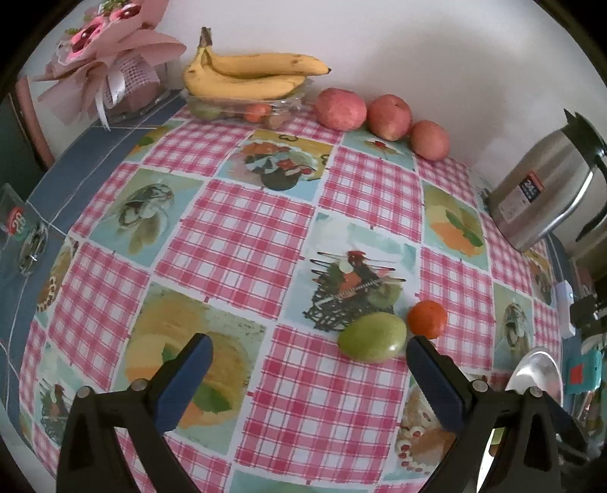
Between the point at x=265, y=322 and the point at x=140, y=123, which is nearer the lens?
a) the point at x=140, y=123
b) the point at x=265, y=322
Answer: b
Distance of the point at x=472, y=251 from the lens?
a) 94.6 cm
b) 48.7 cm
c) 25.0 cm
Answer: c
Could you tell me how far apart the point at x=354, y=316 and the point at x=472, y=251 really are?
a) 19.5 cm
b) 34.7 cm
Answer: a
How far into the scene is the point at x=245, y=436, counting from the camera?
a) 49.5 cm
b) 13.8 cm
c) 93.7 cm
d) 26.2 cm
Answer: b
